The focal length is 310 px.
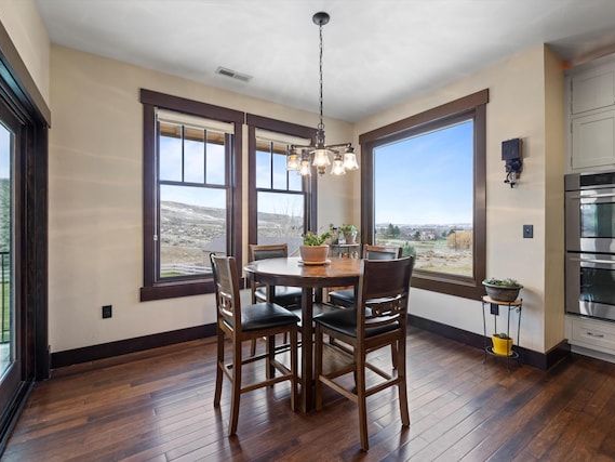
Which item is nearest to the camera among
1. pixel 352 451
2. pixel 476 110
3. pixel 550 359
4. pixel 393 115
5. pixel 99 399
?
pixel 352 451

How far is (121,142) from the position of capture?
9.53 ft

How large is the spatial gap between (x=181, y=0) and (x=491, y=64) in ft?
9.08

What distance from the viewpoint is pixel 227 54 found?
2800 mm

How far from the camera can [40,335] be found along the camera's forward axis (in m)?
2.42

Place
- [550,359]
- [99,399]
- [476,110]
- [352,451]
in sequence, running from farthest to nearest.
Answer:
[476,110]
[550,359]
[99,399]
[352,451]

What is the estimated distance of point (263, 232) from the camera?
12.6ft

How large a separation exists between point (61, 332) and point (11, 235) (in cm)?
96

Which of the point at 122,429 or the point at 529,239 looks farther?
the point at 529,239

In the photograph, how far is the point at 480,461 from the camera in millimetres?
1587

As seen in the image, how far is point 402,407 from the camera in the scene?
6.11ft

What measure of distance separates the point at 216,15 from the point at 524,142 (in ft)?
9.08

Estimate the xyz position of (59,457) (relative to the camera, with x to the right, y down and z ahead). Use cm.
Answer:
(-129, 118, 161)

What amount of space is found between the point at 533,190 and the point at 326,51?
86.1 inches

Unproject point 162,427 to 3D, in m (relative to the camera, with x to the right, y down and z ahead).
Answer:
(-0.87, 1.18, 1.86)

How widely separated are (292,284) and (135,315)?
1.95m

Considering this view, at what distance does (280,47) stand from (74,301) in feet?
9.31

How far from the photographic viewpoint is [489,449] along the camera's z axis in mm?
1670

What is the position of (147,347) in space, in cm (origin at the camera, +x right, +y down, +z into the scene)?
(-155, 113, 300)

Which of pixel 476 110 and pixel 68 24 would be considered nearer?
pixel 68 24

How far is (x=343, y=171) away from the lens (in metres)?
2.47

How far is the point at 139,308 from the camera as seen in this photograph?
2.99 metres

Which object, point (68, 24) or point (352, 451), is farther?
point (68, 24)
